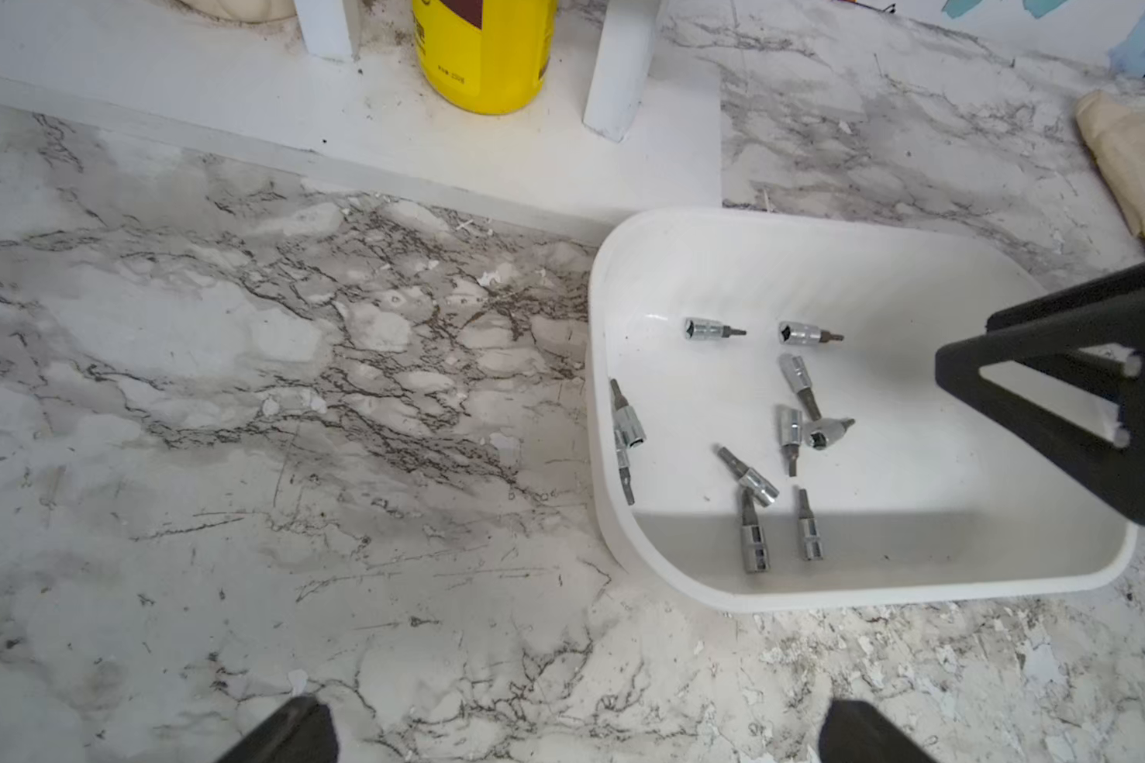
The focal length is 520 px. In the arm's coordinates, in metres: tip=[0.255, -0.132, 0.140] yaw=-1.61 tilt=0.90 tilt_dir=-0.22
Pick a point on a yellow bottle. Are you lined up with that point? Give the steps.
Yellow bottle: pixel (484, 25)
Where the gripper would land if it went straight down: (504, 696)
Gap right in the image ≈ -0.032 m
Gap up in the image ≈ 0.268 m
Image right, in the arm's axes = (cos(yaw), sin(yaw)) = (cos(-1.61), sin(-1.61)) = (-0.039, -0.999)
Image up, in the arm's axes = (-sin(yaw), cos(yaw)) = (0.999, -0.039)
Move = gap right × image right + gap up × image up = -0.032 × (-0.039, -0.999) + 0.268 × (0.999, -0.039) = (0.269, 0.022) m
New position = tip + move = (0.255, -0.132) + (0.269, 0.022) = (0.524, -0.110) m
Distance to move = √(0.269² + 0.022²) = 0.270 m
Lined up (within 0.02 m)? 0.270 ≥ 0.02, so no
